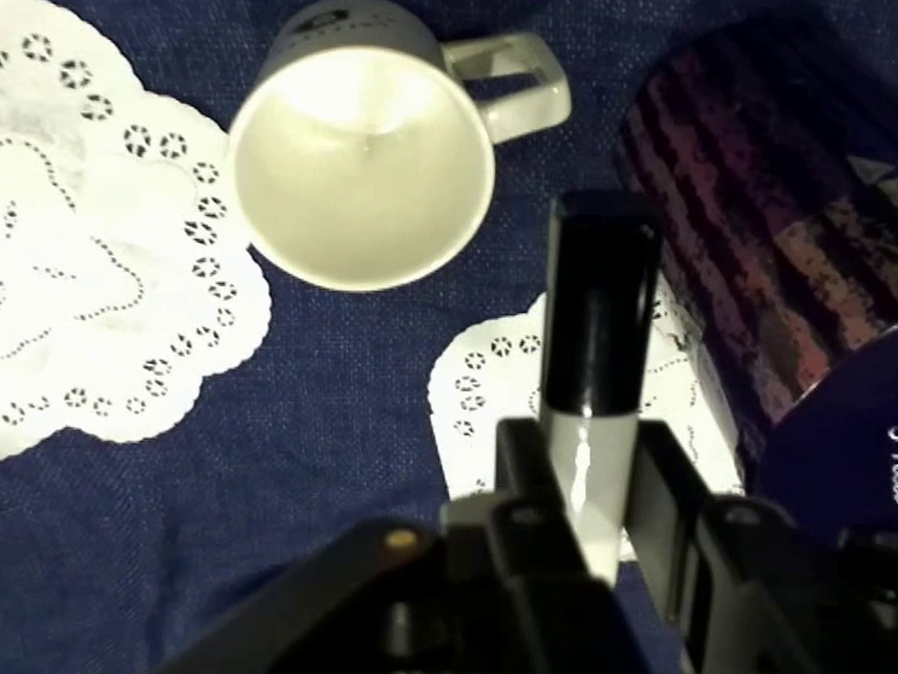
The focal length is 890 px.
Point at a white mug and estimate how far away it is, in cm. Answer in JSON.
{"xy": [365, 175], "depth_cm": 35.9}
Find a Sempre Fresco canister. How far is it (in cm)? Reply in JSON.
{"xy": [873, 277], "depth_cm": 25.0}
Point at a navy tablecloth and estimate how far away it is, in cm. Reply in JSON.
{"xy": [353, 426], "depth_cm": 52.4}
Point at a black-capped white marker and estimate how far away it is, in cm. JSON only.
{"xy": [598, 362], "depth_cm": 15.8}
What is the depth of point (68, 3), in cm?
34.9
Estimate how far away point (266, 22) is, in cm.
35.7
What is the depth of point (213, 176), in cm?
39.9
